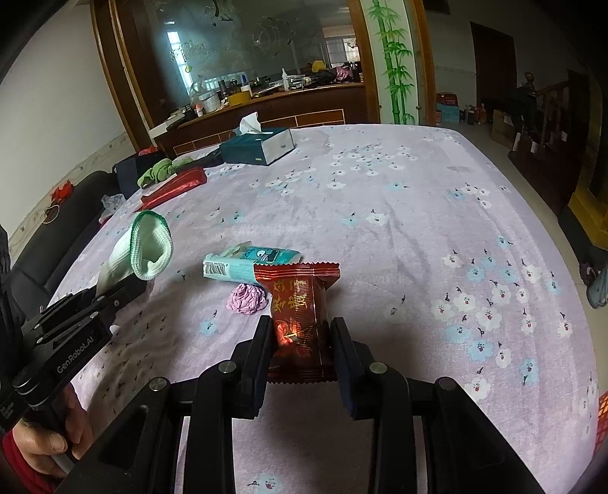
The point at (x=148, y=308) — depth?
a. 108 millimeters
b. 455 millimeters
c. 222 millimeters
c. 222 millimeters

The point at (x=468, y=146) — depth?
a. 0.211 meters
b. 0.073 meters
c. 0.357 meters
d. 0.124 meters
c. 0.357 meters

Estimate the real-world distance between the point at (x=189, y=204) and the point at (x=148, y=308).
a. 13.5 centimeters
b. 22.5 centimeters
b. 22.5 centimeters

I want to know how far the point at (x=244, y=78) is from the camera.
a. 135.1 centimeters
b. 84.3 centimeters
b. 84.3 centimeters

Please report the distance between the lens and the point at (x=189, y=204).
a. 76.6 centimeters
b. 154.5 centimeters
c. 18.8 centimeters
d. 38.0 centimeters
d. 38.0 centimeters

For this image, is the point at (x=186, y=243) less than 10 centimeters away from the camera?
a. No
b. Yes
a. No

